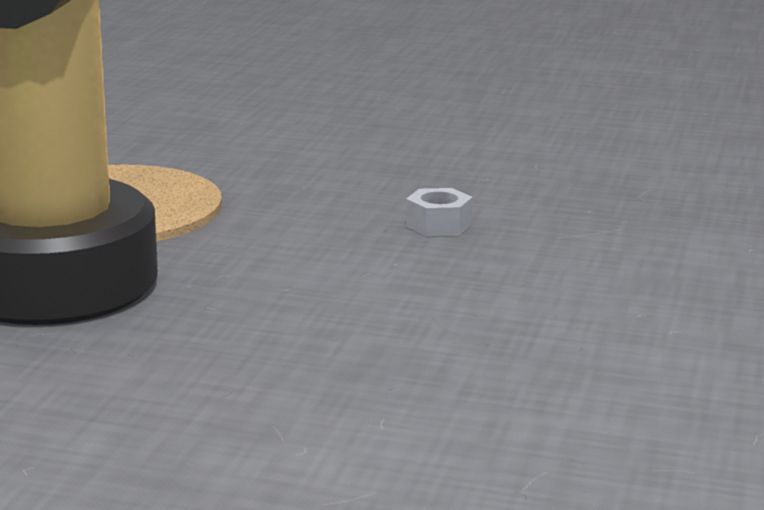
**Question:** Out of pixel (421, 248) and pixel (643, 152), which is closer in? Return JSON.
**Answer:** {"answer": "pixel (421, 248)"}

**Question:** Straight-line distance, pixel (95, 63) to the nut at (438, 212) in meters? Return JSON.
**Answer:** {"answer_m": 0.171}

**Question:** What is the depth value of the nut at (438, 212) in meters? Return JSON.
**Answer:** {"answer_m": 0.716}

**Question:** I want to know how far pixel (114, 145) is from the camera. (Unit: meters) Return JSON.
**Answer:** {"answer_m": 0.838}

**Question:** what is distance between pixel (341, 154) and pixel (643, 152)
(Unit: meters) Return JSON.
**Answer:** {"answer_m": 0.154}

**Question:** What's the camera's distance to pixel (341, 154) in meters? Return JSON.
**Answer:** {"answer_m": 0.827}

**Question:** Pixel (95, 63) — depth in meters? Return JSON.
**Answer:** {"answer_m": 0.624}

